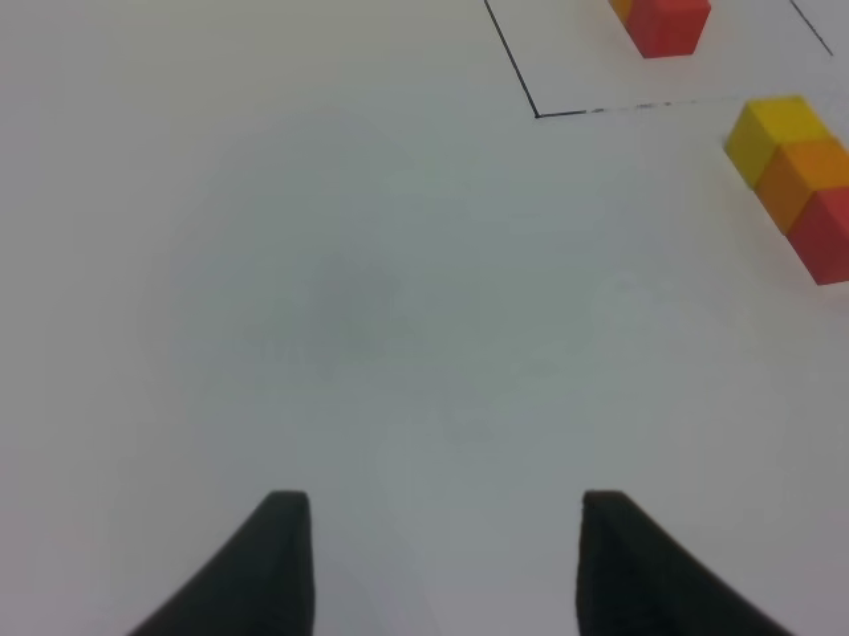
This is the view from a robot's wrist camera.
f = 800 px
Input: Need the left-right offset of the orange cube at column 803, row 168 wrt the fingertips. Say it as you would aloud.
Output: Right two hundred fourteen millimetres.
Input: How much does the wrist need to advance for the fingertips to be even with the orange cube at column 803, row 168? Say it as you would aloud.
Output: Three hundred sixty-five millimetres.
